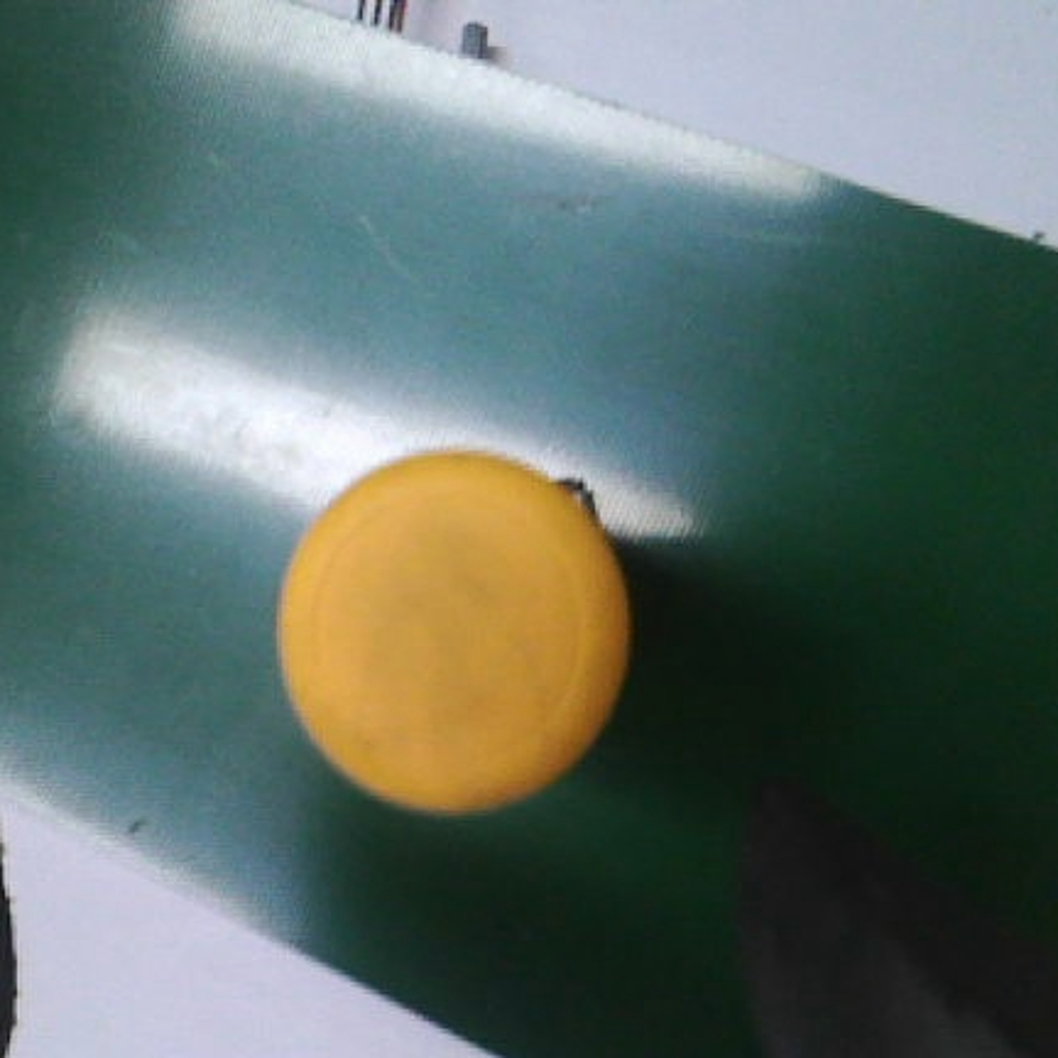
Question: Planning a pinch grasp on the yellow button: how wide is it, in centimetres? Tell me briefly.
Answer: 3.7 centimeters wide.

